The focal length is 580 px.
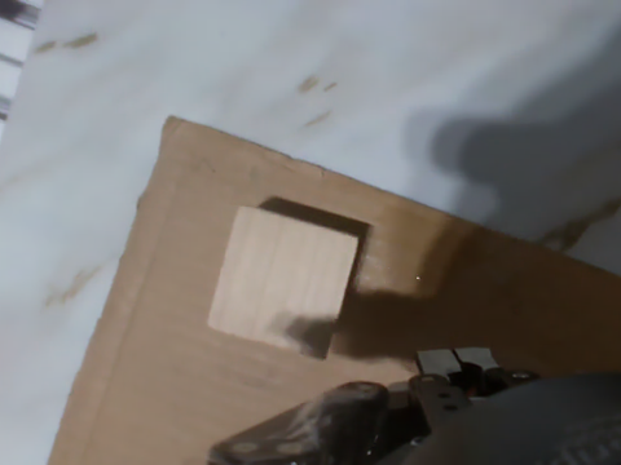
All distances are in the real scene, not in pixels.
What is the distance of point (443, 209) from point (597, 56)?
0.10 m

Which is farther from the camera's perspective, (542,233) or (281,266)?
(542,233)

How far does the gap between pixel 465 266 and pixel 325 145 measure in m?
0.09

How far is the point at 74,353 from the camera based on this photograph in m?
0.29

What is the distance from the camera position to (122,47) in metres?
0.28

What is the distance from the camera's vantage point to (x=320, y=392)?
0.28 meters

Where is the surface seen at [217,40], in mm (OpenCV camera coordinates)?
(-43, -91, 282)

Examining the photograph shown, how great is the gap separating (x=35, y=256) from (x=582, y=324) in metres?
0.26

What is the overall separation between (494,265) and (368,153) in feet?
0.27

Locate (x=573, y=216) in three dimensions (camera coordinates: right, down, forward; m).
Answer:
(0.127, -0.008, 0.274)

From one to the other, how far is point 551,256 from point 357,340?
0.10 m

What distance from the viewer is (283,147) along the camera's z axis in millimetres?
281

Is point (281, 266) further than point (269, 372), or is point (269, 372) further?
point (269, 372)

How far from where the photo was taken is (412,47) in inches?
10.90

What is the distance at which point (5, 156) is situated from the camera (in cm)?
29.0

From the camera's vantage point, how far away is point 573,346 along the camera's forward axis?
0.27m

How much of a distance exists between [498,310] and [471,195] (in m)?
0.06

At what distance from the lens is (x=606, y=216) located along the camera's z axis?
0.897 feet

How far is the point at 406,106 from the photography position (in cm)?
27.8

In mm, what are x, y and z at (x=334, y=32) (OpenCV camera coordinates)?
(11, -95, 279)

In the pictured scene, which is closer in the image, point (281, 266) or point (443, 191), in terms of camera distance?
point (281, 266)
